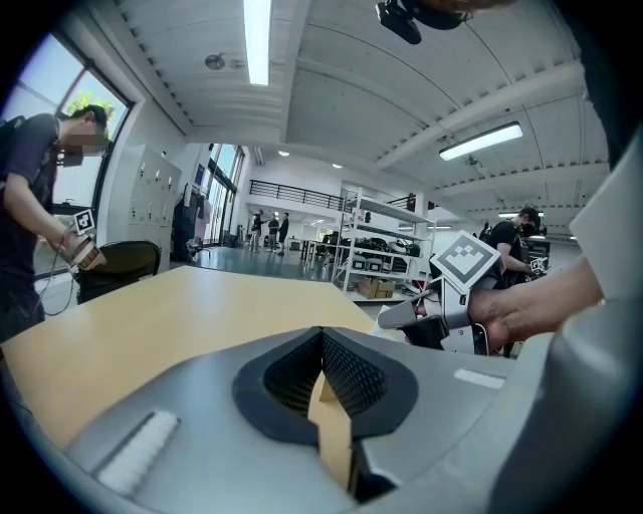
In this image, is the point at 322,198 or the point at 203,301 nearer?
the point at 203,301

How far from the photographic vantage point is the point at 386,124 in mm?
1583

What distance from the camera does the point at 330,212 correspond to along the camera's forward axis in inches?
186.34

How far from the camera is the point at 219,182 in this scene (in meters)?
3.688

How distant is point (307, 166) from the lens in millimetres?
4381

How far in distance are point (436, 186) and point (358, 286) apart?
294.2 cm

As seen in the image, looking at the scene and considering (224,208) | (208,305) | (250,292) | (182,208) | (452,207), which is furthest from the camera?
(224,208)

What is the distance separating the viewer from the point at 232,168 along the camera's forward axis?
4.098 metres

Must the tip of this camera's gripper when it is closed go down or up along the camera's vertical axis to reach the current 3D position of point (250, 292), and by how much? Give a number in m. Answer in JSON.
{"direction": "down", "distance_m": 0.125}

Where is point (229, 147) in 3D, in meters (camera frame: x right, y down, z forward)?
(-2.759, -3.228, 3.634)

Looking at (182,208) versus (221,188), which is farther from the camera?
(221,188)

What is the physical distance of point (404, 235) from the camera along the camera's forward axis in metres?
2.436

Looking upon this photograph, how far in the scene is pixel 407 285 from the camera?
283.3 cm

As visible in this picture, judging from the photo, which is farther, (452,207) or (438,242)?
(438,242)

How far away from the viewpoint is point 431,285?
0.536ft

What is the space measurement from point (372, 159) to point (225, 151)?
4.027 metres

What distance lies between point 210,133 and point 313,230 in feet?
12.524

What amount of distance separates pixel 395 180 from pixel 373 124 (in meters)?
1.406

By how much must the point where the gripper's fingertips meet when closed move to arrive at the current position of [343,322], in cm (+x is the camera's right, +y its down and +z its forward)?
(6.8, 18.1, 36.8)

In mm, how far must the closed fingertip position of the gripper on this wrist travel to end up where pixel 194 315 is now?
474

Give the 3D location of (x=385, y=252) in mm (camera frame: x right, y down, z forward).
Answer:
(1020, -8, 2273)

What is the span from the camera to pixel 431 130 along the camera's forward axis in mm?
1335

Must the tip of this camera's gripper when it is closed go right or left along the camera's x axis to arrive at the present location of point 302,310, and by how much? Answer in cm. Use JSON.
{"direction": "left", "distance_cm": 7.4}

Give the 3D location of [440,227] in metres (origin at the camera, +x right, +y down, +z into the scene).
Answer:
(4.137, -0.885, 4.385)

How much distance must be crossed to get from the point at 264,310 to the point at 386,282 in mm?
2288

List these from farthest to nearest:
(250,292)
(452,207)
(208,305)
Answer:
(452,207) > (250,292) > (208,305)

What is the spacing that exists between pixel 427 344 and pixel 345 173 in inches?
201.74
